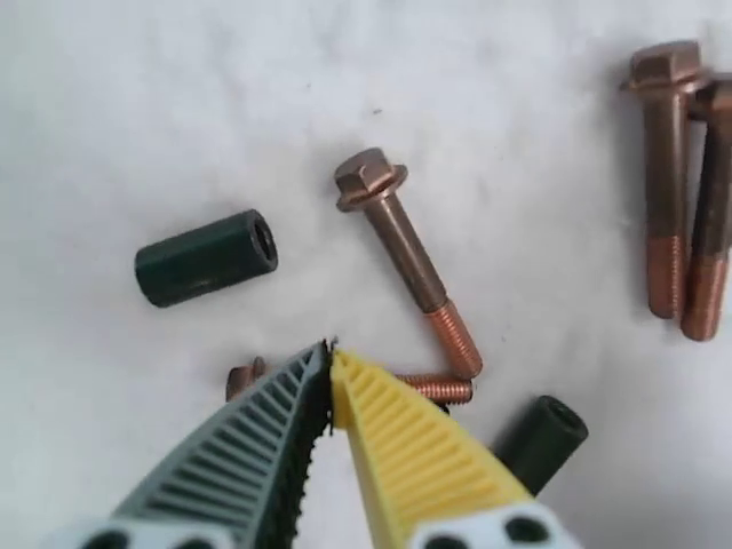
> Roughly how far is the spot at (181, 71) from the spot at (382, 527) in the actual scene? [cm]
Approx. 13 centimeters.
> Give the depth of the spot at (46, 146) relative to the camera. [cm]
Approx. 15 centimeters.
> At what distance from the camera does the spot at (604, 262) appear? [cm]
Approx. 16 centimeters.
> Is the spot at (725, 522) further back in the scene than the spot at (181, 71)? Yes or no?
Yes.
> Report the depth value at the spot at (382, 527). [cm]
Approx. 9 centimeters.
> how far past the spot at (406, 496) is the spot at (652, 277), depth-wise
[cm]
Approx. 7 centimeters.
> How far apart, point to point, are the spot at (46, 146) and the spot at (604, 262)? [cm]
Approx. 17 centimeters.
